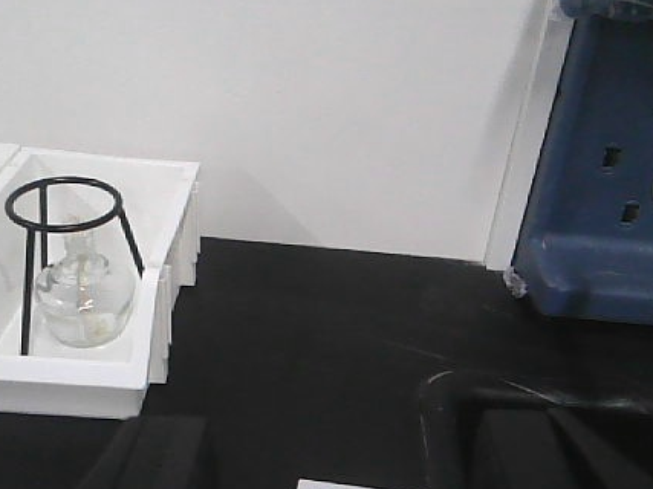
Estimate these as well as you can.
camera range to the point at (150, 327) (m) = 0.514
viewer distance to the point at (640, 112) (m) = 0.675
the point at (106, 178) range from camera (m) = 0.673
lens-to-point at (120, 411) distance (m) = 0.552
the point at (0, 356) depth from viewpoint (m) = 0.507
